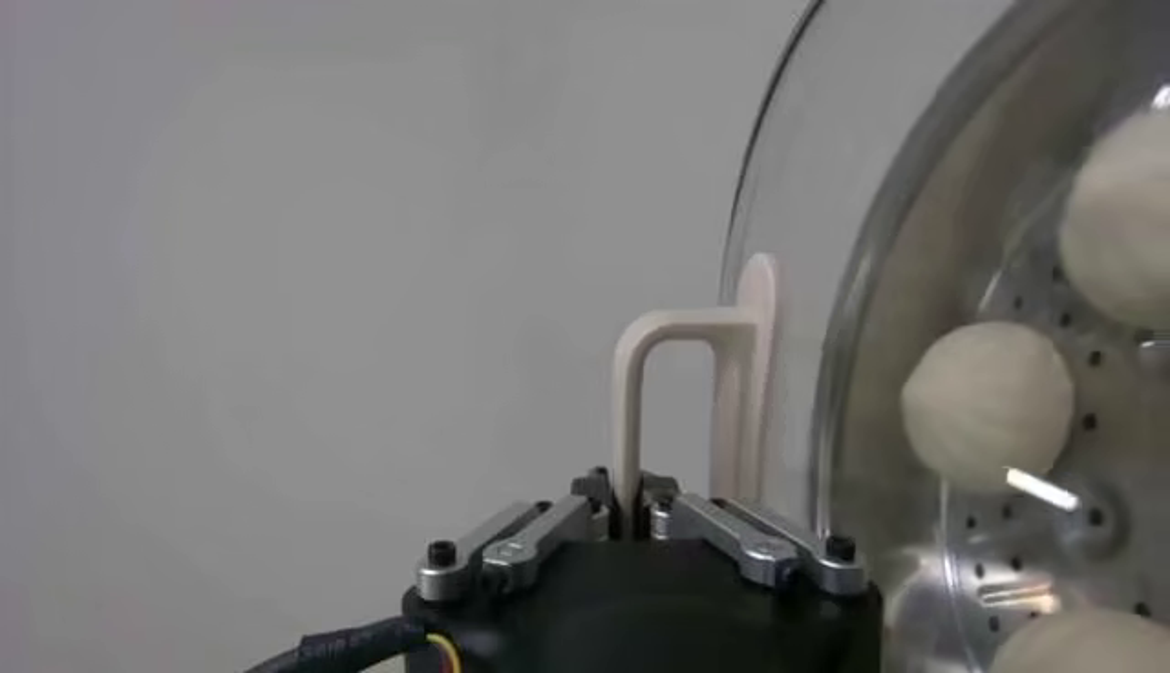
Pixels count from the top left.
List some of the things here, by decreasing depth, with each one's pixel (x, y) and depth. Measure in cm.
- white steamed bun: [984, 399]; 25.6 cm
- white steamed bun: [1114, 236]; 19.4 cm

